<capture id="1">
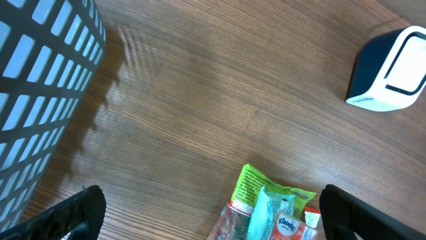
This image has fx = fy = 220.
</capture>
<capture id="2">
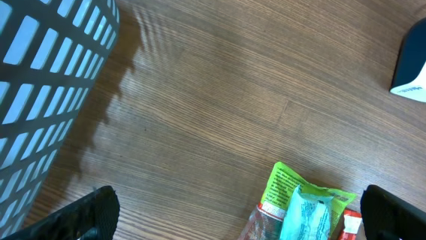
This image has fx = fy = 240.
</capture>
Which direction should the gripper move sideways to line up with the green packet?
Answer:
right
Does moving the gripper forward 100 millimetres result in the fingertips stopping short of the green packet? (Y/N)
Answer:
Y
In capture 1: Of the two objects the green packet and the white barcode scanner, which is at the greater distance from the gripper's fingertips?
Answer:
white barcode scanner
